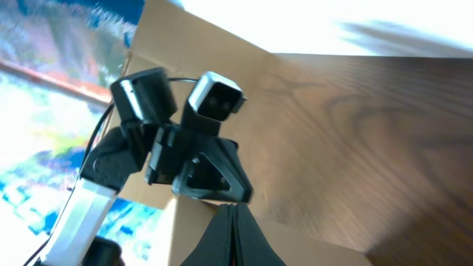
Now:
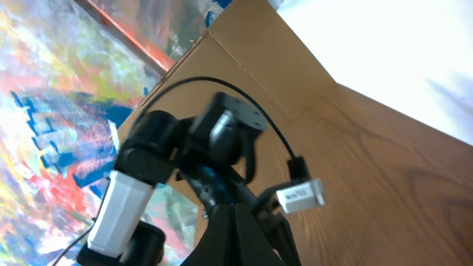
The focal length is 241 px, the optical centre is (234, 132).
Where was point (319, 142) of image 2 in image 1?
[266, 113]
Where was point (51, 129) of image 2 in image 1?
[26, 197]
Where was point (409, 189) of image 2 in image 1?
[330, 120]
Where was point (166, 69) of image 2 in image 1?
[108, 101]
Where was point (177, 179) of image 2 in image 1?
moved
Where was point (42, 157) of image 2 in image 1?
[29, 226]
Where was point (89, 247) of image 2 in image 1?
moved
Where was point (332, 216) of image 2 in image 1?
[281, 176]
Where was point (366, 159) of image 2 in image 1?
[298, 110]
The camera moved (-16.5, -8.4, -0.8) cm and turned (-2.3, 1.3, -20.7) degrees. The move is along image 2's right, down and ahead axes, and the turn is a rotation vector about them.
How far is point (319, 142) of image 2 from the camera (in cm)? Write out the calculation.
Match in image 1: (266, 113)
Lens distortion: small
Corrected for the turn = (266, 113) rotated by (2.3, -1.3, 20.7) degrees = (267, 115)
Parallax in x = 267 - 319 = -52 px
Pixels from centre = 267 - 234 = 33 px
Depth = (focal length × move right - pixels from centre × move ahead) / parallax = (241 × (-16.5) - 33 × (-0.8)) / (-52) = (-3976.5 - (-26.4)) / (-52) = -3950.1 / (-52) = 76.0 cm
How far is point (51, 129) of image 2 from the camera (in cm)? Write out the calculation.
Match in image 1: (26, 197)
Lens distortion: small
Corrected for the turn = (26, 197) rotated by (2.3, -1.3, 20.7) degrees = (9, 109)
Parallax in x = 9 - 51 = -42 px
Pixels from centre = 9 - 234 = -225 px
Depth = (focal length × move right - pixels from centre × move ahead) / parallax = (241 × (-16.5) - (-225) × (-0.8)) / (-42) = (-3976.5 - 180) / (-42) = -4156.5 / (-42) = 99.0 cm
